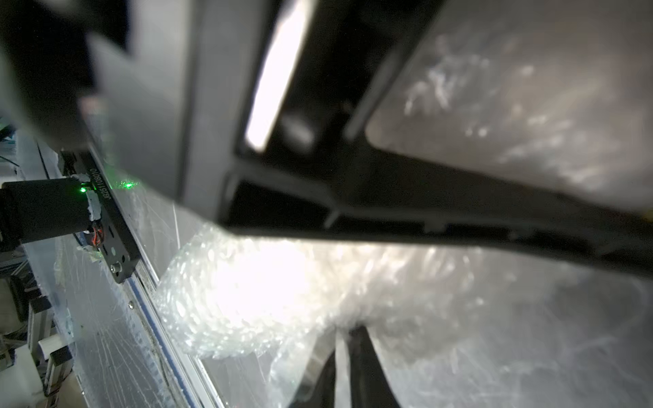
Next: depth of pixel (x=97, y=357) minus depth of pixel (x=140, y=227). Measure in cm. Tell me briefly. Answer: 14.4 cm farther.
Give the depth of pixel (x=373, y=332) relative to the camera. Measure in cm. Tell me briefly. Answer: Somewhere near 9.3 cm.
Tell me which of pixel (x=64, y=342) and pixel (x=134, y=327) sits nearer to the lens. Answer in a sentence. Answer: It looks like pixel (x=134, y=327) is nearer.
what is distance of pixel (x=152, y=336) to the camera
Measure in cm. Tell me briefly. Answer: About 28.7 cm.
